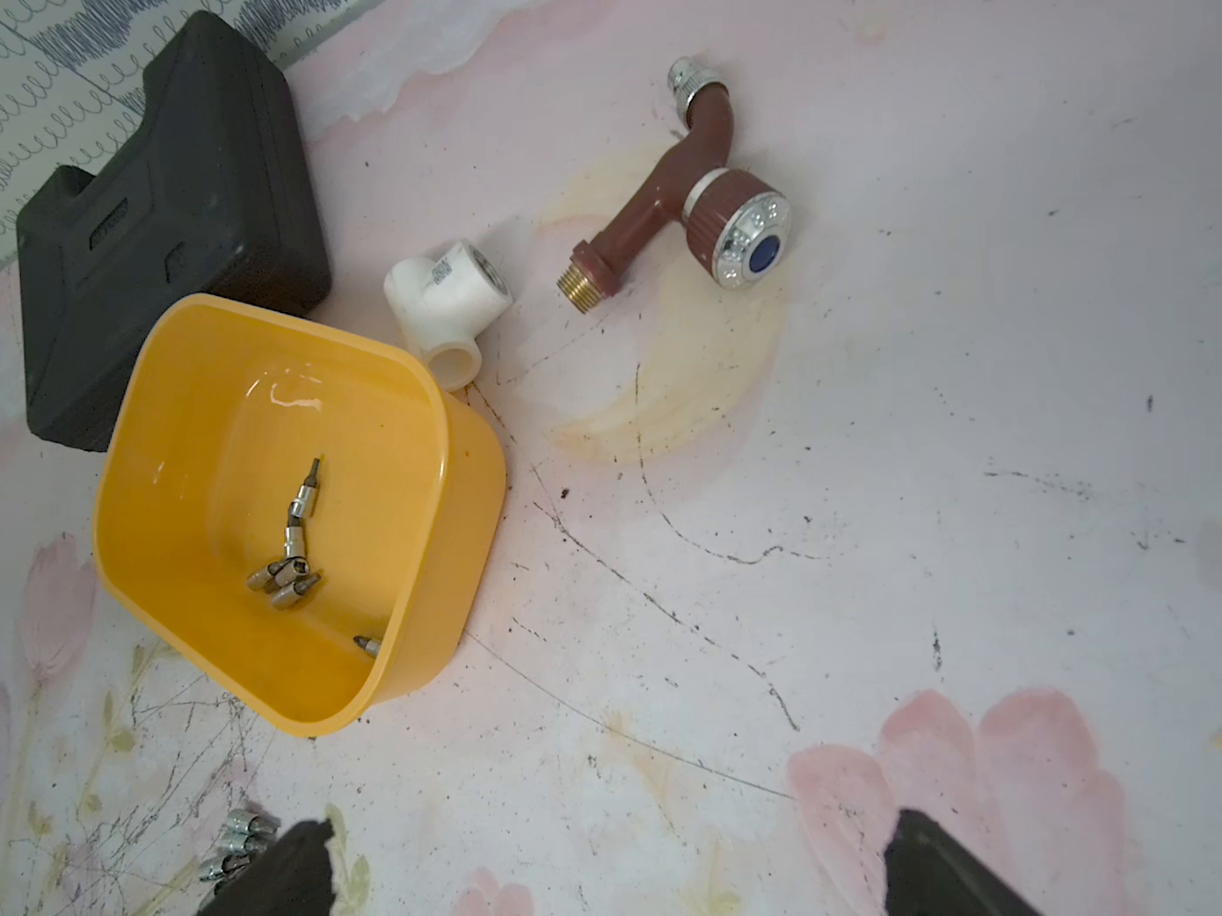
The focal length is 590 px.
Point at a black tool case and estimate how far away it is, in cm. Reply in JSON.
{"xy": [196, 212], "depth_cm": 33.9}
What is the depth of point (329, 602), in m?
0.34
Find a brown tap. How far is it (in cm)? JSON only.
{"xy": [724, 205], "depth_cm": 23.2}
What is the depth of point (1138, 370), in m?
0.20
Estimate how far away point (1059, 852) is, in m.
0.19
